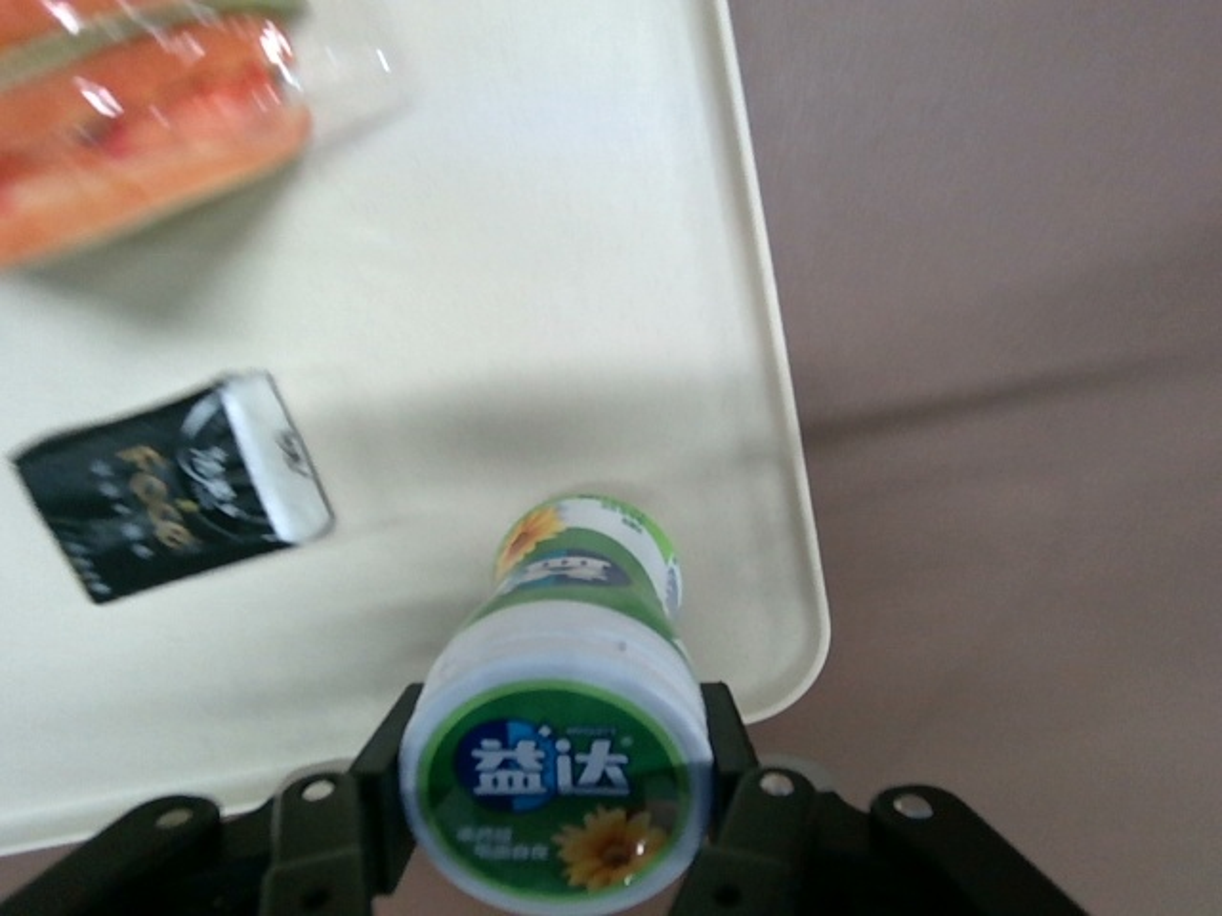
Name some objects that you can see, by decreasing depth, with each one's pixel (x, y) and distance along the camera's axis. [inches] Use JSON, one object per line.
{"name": "white plastic tray", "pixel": [547, 273], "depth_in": 8.8}
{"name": "black coffee packet", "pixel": [220, 474], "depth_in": 8.6}
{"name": "plastic wrapped bread", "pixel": [117, 115], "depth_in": 6.5}

